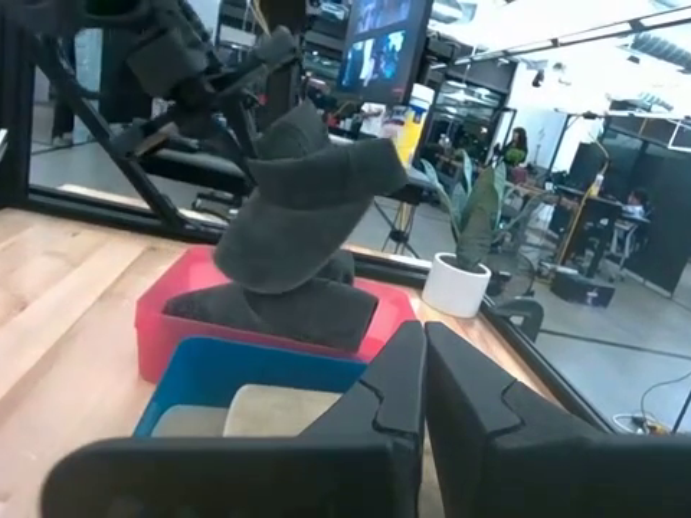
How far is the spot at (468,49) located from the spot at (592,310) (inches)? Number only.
109.7
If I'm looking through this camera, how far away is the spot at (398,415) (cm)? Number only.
6.3
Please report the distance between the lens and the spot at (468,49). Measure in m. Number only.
4.577
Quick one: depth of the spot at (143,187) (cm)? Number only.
70.8
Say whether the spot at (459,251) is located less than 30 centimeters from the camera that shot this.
No
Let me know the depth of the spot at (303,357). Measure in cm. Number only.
36.1
